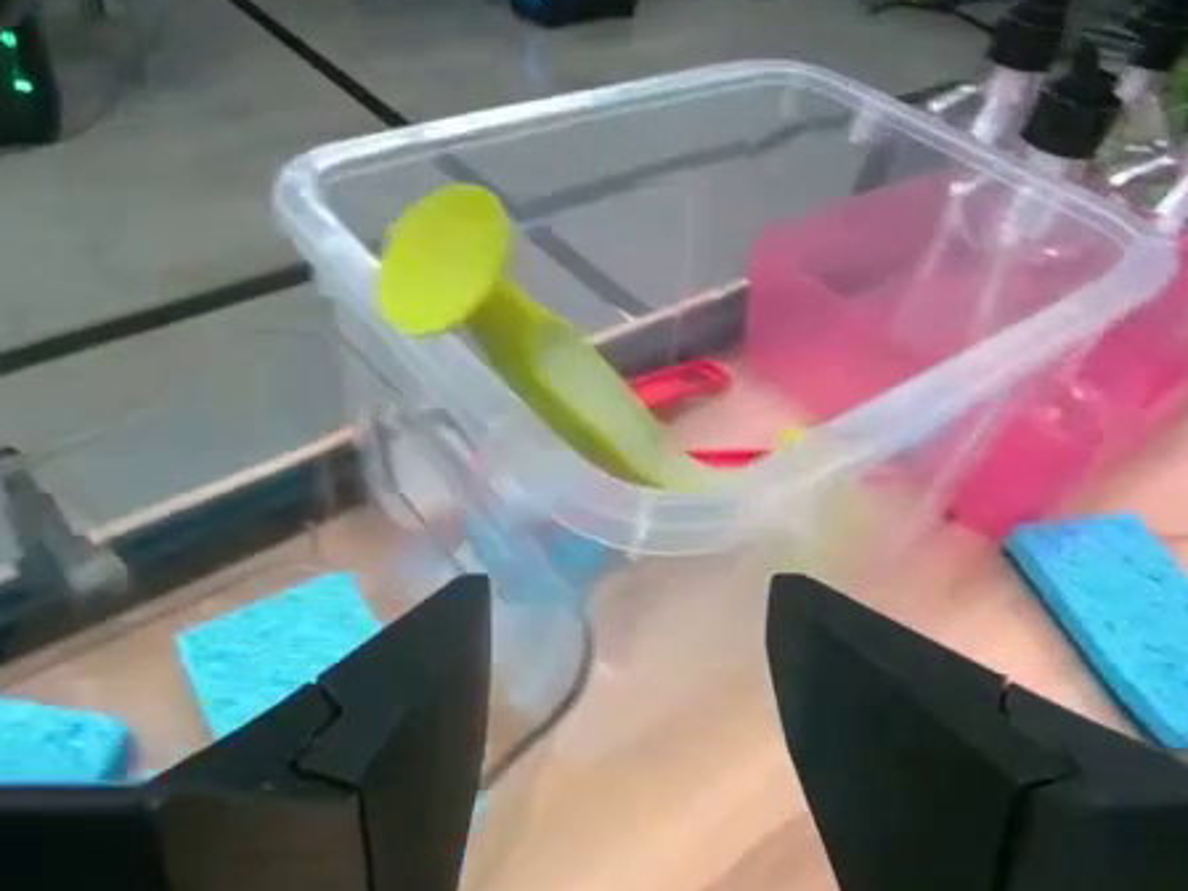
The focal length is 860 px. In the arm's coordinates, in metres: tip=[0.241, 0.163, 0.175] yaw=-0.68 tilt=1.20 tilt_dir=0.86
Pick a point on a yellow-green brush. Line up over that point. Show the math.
Yellow-green brush: pixel (550, 356)
Where the gripper would land: below the picture
Gap right in the picture ≈ -0.011 m
Gap up in the picture ≈ 0.080 m
Picture right, in the arm's axes = (cos(yaw), sin(yaw)) = (cos(-0.68), sin(-0.68)) = (0.778, -0.629)
Picture up, in the arm's axes = (-sin(yaw), cos(yaw)) = (0.629, 0.778)
Move = gap right × picture right + gap up × picture up = -0.011 × (0.778, -0.629) + 0.080 × (0.629, 0.778) = (0.042, 0.069) m
New position = tip + move = (0.241, 0.163) + (0.042, 0.069) = (0.283, 0.232) m
Distance to move = √(0.042² + 0.069²) = 0.081 m
Lined up before moving (within 0.02 m)? 0.081 ≥ 0.02, so no
